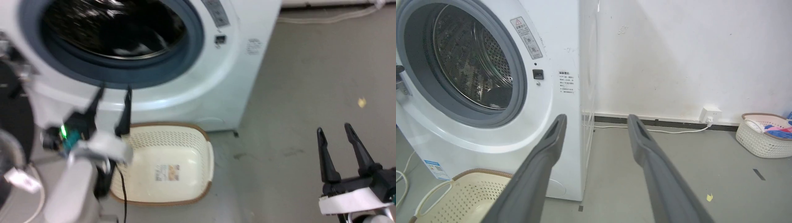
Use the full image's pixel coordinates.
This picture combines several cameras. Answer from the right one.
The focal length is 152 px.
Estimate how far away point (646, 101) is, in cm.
89.2
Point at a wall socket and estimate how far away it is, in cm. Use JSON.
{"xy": [710, 113], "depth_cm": 86.3}
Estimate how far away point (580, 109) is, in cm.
34.3
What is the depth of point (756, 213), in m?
0.513
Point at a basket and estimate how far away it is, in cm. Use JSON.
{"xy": [473, 192], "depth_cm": 50.6}
